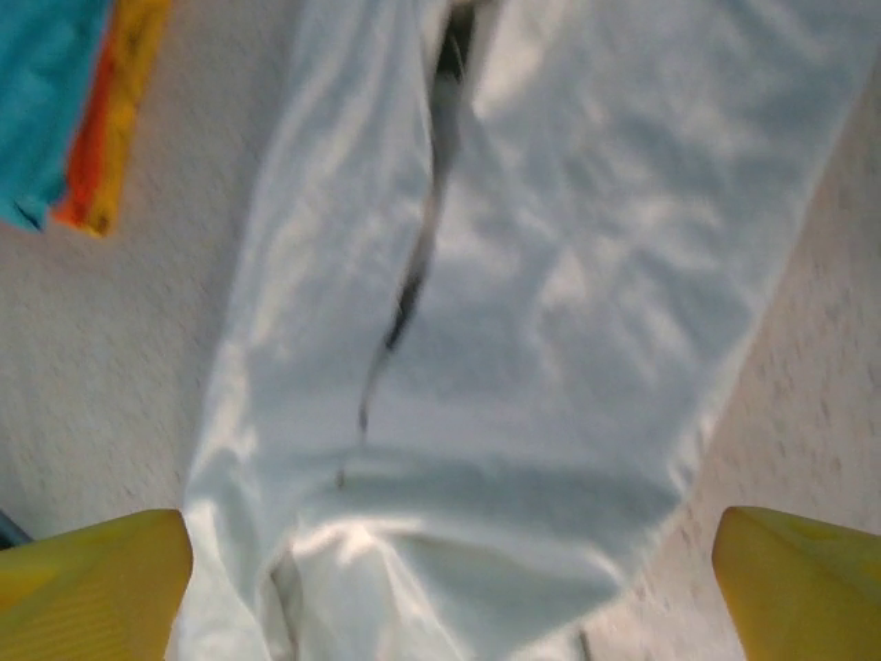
Input: wrist cam: the folded teal t-shirt at <48, 97> above or below the jaws' center line, how far
Use centimetres. No need to be exact. Just the number. Count down as positive.
Output: -6
Input: wrist cam: the orange t-shirt at <117, 116> above or below the jaws' center line, how far
Use centimetres. No need to be exact. Just the number. Positive means down.
Output: -5
Input: Gripper needs to go left or right to reach the orange t-shirt at <117, 116>?
Output: left
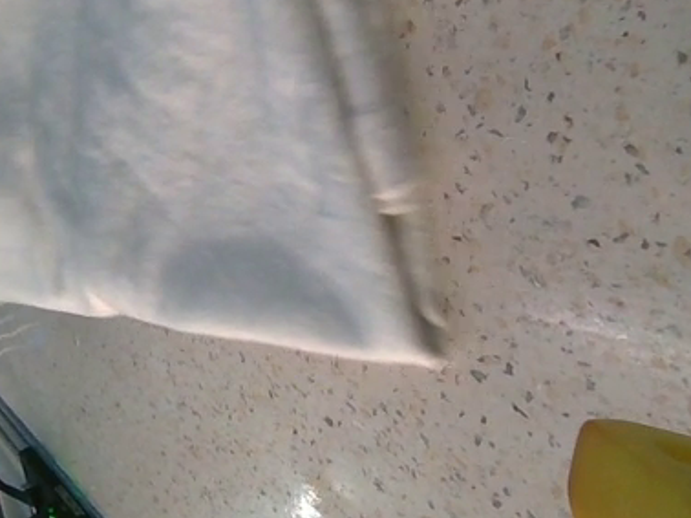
Input: Gripper needs to go left or right to reach the shirt at <101, 57>?
Output: left
